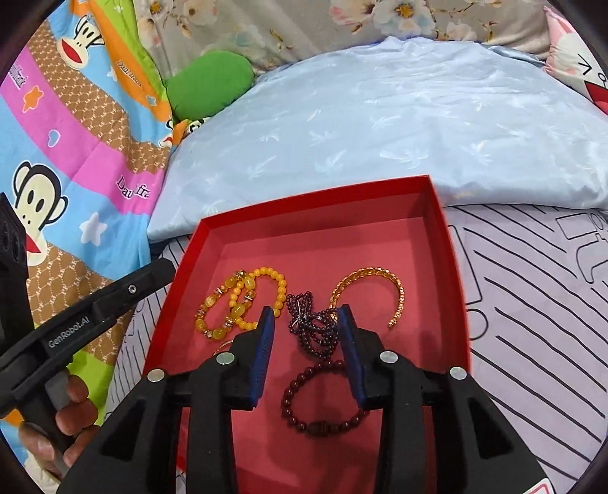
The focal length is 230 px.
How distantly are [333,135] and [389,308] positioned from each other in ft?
0.733

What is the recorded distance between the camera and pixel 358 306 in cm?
17.5

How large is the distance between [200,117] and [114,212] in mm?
496

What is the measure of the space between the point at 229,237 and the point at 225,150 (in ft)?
0.674

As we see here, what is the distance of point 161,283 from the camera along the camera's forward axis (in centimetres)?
13.4

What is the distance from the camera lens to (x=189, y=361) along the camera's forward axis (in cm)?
20.2

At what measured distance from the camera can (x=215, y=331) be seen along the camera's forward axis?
0.204 m

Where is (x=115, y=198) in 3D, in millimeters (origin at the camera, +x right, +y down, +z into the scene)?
(-386, -117, 353)

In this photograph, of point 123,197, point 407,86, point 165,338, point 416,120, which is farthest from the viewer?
point 123,197

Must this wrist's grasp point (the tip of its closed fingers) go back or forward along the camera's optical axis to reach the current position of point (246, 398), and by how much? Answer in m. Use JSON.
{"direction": "back", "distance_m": 0.066}

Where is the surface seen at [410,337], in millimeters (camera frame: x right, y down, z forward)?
(74, 57, 146)

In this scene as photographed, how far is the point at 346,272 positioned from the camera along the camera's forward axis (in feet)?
0.646

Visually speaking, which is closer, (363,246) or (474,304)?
(474,304)

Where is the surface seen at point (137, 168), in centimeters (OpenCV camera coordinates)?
(-40.4, -20.9, 43.2)

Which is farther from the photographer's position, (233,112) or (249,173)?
(233,112)

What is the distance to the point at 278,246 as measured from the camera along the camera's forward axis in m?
0.243

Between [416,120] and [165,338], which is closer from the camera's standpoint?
[165,338]

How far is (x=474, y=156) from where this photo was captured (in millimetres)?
169

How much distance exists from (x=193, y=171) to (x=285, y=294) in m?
0.316

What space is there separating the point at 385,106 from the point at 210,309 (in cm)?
35.1

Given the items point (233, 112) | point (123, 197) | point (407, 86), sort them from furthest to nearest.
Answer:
point (233, 112)
point (123, 197)
point (407, 86)

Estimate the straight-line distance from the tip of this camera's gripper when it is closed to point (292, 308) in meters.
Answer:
0.055

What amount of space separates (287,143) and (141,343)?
1.128ft

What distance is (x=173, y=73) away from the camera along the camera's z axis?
60.0 centimetres

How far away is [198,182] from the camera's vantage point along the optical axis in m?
0.337

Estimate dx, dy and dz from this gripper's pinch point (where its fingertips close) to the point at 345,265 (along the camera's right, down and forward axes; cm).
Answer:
(3.3, -2.9, 7.2)

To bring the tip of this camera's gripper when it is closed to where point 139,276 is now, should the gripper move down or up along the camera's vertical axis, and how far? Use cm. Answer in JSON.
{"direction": "up", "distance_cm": 2.4}
